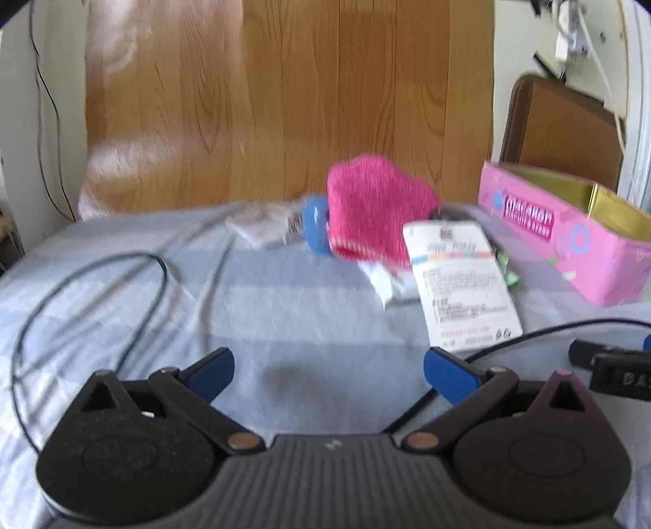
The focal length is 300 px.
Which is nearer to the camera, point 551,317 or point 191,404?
point 191,404

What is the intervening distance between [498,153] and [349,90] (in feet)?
0.886

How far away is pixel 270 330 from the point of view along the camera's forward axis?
0.183 m

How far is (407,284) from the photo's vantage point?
0.203 m

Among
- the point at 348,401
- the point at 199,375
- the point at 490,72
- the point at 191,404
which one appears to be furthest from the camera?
the point at 490,72

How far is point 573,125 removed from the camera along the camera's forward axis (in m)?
0.370

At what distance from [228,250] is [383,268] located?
147 millimetres

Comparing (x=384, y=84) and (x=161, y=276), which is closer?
(x=161, y=276)

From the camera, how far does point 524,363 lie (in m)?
0.155

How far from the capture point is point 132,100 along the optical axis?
363 millimetres

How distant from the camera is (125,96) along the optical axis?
0.357 meters

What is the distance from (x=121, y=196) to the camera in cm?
41.1

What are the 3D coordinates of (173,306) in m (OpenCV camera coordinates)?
(-0.117, 0.020, 0.199)

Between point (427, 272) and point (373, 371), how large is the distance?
7.9cm

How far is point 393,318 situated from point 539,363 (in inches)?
4.03

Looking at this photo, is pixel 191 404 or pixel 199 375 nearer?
pixel 191 404

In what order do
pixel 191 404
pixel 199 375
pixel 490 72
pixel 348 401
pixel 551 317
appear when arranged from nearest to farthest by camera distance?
1. pixel 191 404
2. pixel 199 375
3. pixel 348 401
4. pixel 551 317
5. pixel 490 72

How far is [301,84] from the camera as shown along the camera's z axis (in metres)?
0.375

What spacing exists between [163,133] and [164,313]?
365mm

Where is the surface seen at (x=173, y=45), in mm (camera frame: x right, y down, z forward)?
(-255, -372, 323)

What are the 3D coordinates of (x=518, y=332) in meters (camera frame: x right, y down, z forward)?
(0.122, 0.035, 0.172)

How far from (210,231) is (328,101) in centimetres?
25.6

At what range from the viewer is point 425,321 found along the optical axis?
19.1 centimetres
